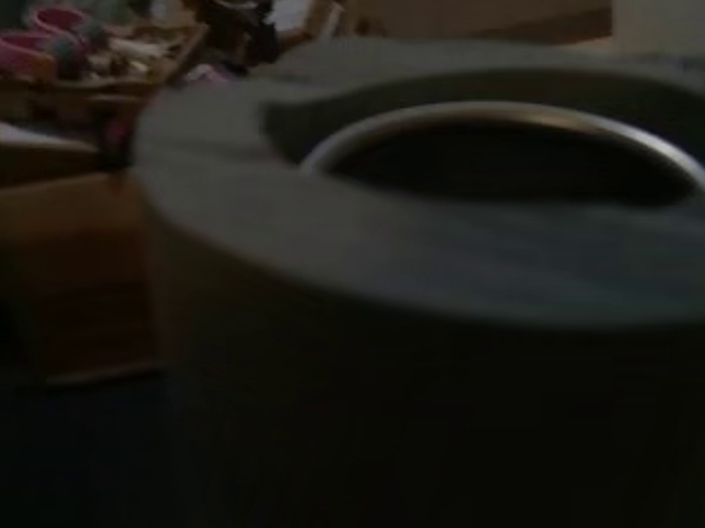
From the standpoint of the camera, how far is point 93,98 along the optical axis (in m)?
1.272

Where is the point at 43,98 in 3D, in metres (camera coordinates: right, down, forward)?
(-0.446, -0.240, 1.270)

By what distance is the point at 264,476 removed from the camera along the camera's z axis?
71 millimetres

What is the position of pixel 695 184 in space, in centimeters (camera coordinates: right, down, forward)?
(2.9, -0.7, 7.8)

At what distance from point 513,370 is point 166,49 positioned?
140.6 centimetres

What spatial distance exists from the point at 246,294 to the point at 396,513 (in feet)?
0.065

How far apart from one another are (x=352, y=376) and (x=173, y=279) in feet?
0.054

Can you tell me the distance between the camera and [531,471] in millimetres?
62

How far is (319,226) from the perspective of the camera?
65 millimetres

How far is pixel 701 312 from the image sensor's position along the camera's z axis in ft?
0.186

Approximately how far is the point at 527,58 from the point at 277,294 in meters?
0.040

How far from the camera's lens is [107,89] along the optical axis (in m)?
1.274

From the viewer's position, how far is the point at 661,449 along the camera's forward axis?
61mm

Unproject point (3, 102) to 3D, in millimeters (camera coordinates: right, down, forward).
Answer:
(-508, -235, 1279)

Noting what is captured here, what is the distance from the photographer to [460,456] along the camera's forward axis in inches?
2.47

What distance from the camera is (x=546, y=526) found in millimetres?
65

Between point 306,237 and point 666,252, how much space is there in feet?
0.082
